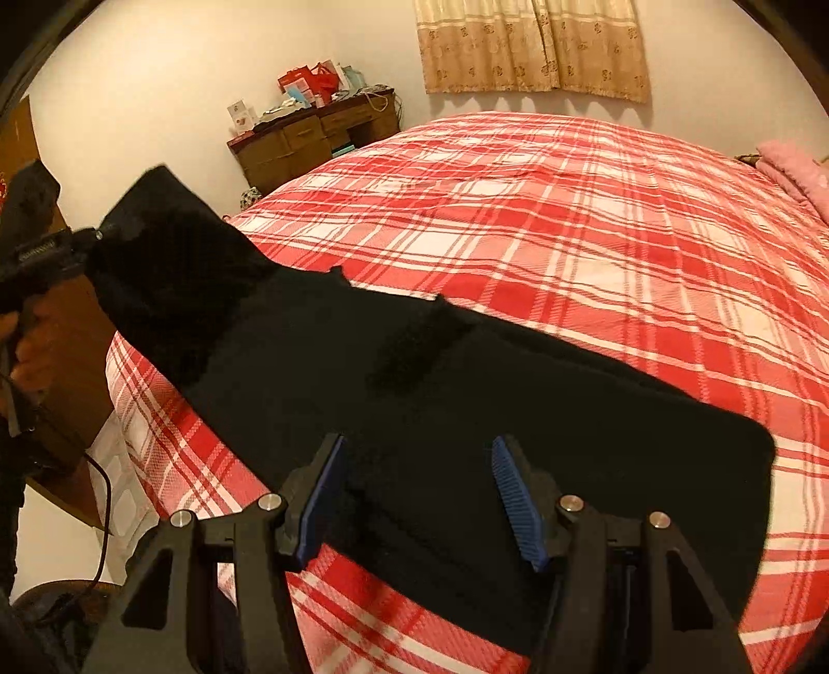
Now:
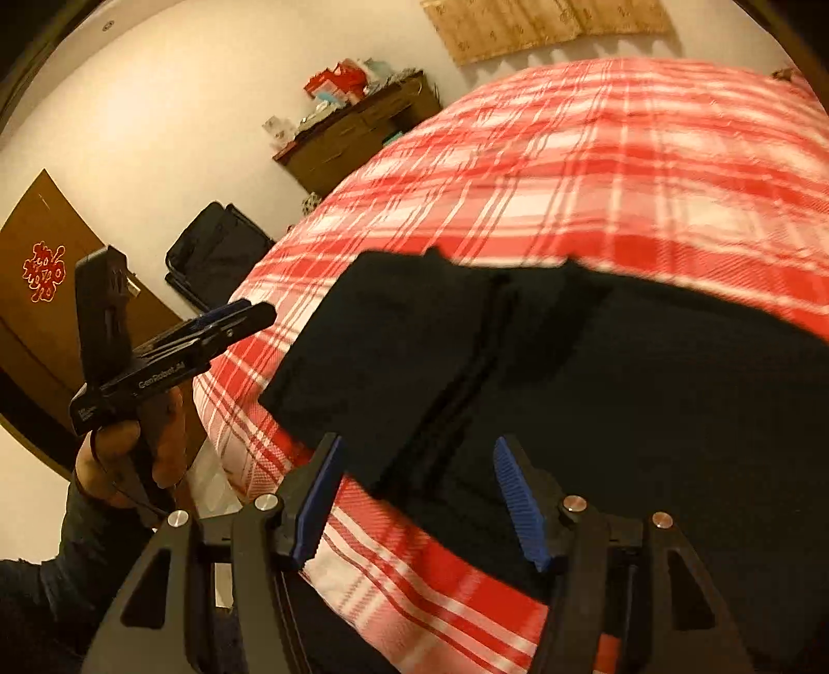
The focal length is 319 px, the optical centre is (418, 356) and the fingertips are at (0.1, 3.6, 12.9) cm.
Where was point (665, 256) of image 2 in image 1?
[541, 305]
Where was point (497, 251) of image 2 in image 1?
[393, 281]
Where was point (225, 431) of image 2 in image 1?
[131, 406]
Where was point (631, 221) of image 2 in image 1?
[520, 271]
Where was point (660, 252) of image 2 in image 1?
[538, 302]
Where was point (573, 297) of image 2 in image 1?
[439, 330]
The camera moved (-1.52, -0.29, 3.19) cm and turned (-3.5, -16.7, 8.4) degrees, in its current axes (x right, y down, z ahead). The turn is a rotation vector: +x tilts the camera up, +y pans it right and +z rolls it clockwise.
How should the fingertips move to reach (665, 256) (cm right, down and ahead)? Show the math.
Match in image 1: (541, 305)
Lens distortion: too large to triangulate
Depth by eye ≈ 14.6 cm
Right of the camera ≈ 15.3 cm
Down from the camera ≈ -6.2 cm
Offset = (right, down, depth) - fingertips = (15.3, -6.2, 14.6) - (0.1, 3.6, 12.9) = (15.2, -9.8, 1.7) cm
If I closed now, would that point be between the fingertips? no
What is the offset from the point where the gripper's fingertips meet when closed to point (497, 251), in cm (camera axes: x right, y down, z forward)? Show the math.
Match in image 1: (393, 281)
Lens distortion: too large to triangulate
Depth by eye ≈ 22.9 cm
Right of the camera ≈ 6.1 cm
Down from the camera ≈ -8.0 cm
Offset = (right, down, depth) - fingertips = (6.1, -8.0, 22.9) - (0.1, 3.6, 12.9) = (6.0, -11.6, 10.0) cm
If I closed now, would that point be between the fingertips? no
